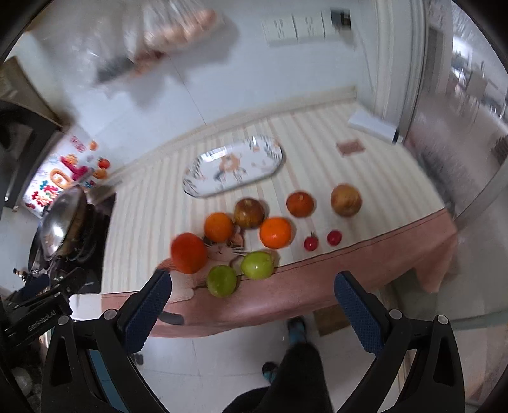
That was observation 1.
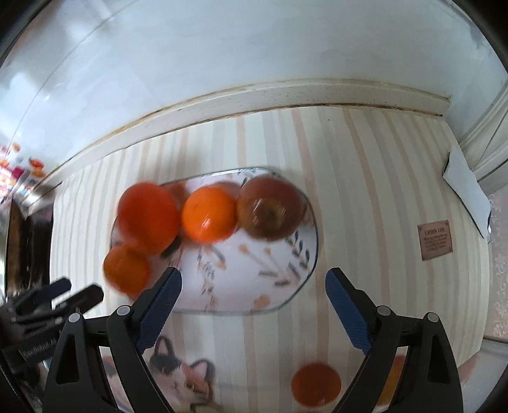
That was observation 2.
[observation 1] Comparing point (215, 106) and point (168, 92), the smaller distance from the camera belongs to point (168, 92).
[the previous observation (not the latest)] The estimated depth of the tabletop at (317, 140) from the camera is 50.1 centimeters.
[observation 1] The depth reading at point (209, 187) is 50.8 centimeters.
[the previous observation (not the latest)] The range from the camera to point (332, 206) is 37.3 centimeters.
